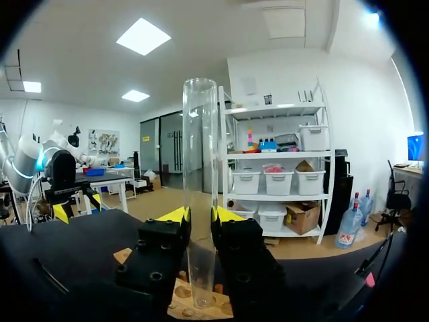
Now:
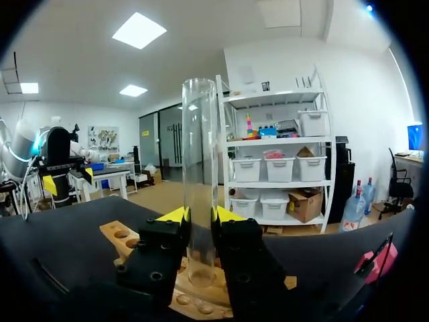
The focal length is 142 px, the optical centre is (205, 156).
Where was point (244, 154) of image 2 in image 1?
[244, 166]
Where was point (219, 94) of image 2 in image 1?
[221, 105]
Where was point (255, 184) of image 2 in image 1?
[254, 197]
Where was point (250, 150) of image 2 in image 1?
[250, 163]
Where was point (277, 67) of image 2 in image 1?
[279, 79]
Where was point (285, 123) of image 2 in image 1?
[285, 136]
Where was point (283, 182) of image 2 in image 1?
[282, 195]
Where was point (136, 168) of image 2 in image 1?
[135, 173]
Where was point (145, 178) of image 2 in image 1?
[145, 184]
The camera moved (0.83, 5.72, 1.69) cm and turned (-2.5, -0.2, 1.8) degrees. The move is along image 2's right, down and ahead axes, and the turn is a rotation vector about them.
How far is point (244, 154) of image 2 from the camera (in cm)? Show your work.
Match in image 1: (244, 166)
Lens distortion: small
Corrected for the turn = (244, 166) rotated by (2.5, 0.2, -1.8) degrees = (245, 159)
Shift in y = 159 - 154 = 5 px, too small to triangulate
Depth by eye ≈ 180.3 cm
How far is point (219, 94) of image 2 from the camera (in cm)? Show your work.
Match in image 1: (221, 105)
Lens distortion: small
Corrected for the turn = (221, 105) rotated by (2.5, 0.2, -1.8) degrees = (220, 97)
Shift in y = 97 - 94 = 3 px, too small to triangulate
Depth by eye ≈ 143.1 cm
